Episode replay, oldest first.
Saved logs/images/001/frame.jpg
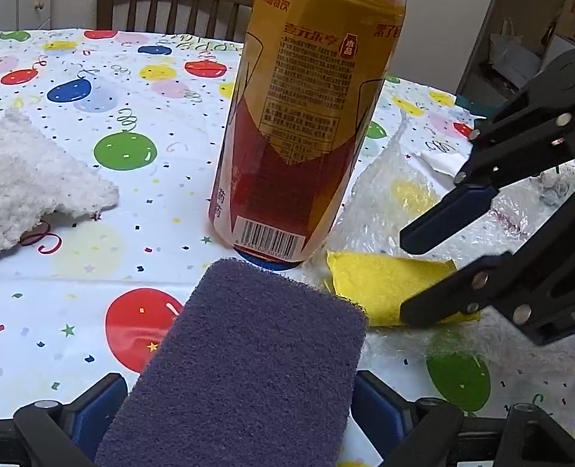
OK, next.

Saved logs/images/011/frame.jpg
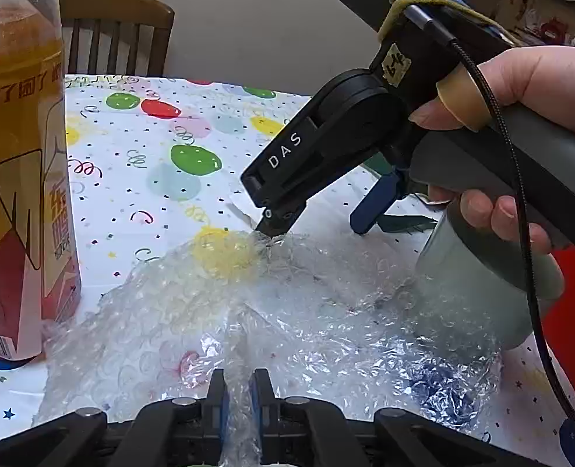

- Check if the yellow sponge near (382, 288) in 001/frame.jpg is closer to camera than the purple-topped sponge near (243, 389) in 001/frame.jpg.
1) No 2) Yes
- 1) No
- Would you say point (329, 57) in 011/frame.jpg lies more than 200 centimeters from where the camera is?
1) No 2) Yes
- 1) No
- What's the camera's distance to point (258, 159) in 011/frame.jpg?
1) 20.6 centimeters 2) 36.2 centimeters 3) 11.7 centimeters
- 1) 20.6 centimeters
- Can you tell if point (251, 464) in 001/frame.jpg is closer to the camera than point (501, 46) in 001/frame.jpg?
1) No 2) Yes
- 2) Yes
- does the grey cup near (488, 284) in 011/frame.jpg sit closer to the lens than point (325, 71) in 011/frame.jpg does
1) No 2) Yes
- 2) Yes
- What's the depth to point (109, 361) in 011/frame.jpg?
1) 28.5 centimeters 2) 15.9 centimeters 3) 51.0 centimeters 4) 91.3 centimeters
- 2) 15.9 centimeters
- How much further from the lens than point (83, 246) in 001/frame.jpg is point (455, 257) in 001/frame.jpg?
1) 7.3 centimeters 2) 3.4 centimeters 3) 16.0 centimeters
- 1) 7.3 centimeters
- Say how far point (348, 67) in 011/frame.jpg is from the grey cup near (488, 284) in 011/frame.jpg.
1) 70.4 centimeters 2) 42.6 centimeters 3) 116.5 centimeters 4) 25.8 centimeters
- 3) 116.5 centimeters
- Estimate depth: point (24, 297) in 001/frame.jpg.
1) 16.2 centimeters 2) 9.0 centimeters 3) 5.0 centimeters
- 1) 16.2 centimeters
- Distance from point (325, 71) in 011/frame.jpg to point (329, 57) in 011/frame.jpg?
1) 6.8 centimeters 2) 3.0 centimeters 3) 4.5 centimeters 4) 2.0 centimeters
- 3) 4.5 centimeters
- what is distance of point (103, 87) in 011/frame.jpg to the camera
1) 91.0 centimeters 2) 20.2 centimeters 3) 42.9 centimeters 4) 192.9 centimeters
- 3) 42.9 centimeters
